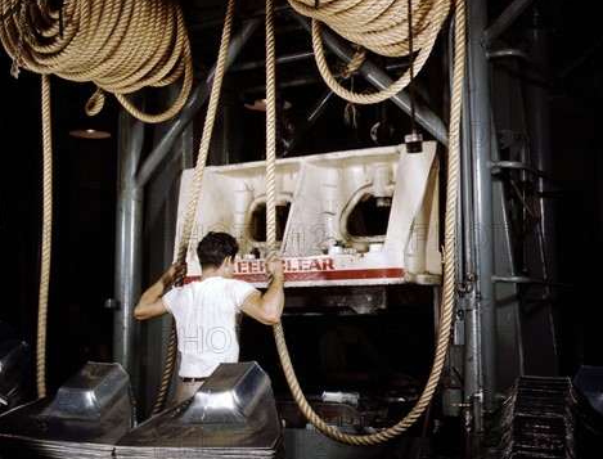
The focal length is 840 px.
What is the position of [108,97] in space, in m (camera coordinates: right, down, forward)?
(-2.25, -1.54, 9.65)

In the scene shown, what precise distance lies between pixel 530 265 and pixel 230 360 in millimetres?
2695

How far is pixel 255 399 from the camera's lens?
363cm

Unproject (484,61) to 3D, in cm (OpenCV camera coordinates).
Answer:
(108, -100, 494)

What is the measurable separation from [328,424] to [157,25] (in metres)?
2.82

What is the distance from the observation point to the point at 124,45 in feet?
17.7

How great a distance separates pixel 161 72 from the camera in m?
5.77

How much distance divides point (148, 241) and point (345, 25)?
2.55 metres

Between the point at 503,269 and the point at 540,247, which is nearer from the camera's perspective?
the point at 503,269

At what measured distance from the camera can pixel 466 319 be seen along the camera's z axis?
15.4ft

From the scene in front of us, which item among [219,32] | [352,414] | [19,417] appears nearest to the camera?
[19,417]

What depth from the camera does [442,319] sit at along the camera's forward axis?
4394mm

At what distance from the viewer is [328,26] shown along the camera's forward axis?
5067 mm

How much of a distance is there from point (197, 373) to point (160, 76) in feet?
7.18

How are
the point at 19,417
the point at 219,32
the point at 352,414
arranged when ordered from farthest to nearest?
1. the point at 219,32
2. the point at 352,414
3. the point at 19,417

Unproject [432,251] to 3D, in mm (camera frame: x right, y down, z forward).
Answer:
(790, 131, 5066)

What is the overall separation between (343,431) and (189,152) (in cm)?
254

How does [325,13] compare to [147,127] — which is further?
[147,127]

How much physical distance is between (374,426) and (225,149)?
2607 mm

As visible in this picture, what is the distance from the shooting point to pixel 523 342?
579 cm

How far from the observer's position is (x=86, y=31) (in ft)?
17.0

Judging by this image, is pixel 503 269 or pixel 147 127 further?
pixel 147 127

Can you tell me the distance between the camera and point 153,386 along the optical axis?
20.4 feet
